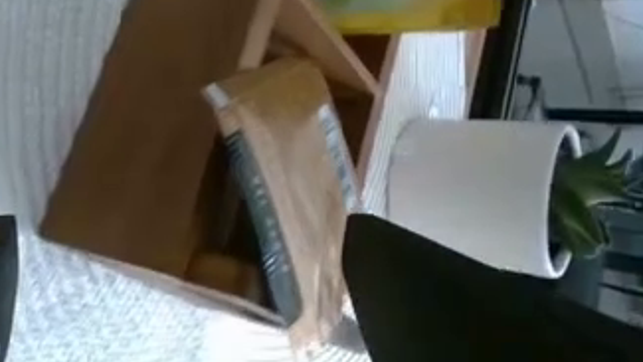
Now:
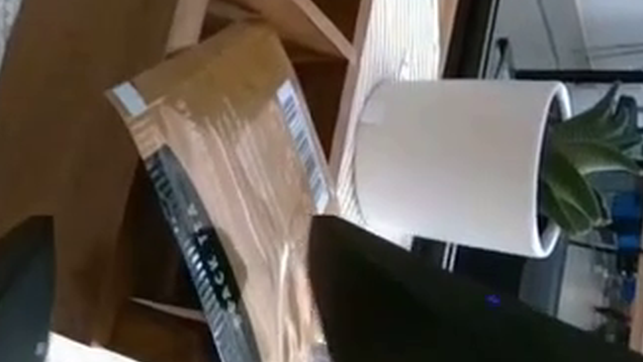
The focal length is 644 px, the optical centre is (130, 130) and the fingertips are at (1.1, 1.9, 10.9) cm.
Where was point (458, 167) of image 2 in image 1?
[478, 195]
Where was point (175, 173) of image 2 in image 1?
[245, 150]
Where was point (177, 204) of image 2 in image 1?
[246, 173]
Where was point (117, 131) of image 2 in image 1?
[202, 120]
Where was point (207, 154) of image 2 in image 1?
[268, 143]
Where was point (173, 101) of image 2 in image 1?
[245, 101]
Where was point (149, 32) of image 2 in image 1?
[223, 54]
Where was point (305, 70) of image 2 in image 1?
[341, 101]
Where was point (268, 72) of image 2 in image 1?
[312, 95]
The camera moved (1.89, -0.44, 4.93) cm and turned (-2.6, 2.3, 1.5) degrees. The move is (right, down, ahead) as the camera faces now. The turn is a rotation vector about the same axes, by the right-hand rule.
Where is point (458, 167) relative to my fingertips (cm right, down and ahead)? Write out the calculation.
Same point in image 1: (478, 195)
Lens distortion: small, but the point shifts too little to triangulate reliably
Depth ~ 26.1 cm
Right of the camera = (x - centre x) * depth / focal length = (458 - 130) * 26.1 / 644 = 13.3 cm
Down from the camera = (y - centre y) * depth / focal length = (167 - 130) * 26.1 / 644 = 1.5 cm
From the fingertips = (right, down, depth) - fingertips = (13.3, 1.5, 26.1) - (1.1, 1.9, 10.9) = (12.2, -0.4, 15.2) cm
Between the fingers? no
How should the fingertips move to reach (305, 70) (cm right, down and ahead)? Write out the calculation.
Same point in image 1: (341, 101)
Lens distortion: small, but the point shifts too little to triangulate reliably
Depth ~ 17.1 cm
Right of the camera = (x - centre x) * depth / focal length = (305 - 130) * 17.1 / 644 = 4.6 cm
Down from the camera = (y - centre y) * depth / focal length = (70 - 130) * 17.1 / 644 = -1.6 cm
From the fingertips = (right, down, depth) - fingertips = (4.6, -1.6, 17.1) - (1.1, 1.9, 10.9) = (3.5, -3.5, 6.2) cm
Between the fingers? no
